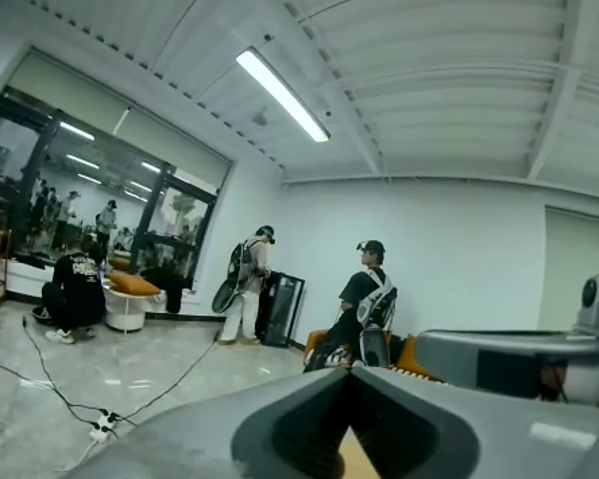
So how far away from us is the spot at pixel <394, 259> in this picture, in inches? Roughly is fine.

Depth: 83in.

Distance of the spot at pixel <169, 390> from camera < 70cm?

no

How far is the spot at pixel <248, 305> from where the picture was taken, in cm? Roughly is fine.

I'd say 241cm.

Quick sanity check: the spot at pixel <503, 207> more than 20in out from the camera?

yes

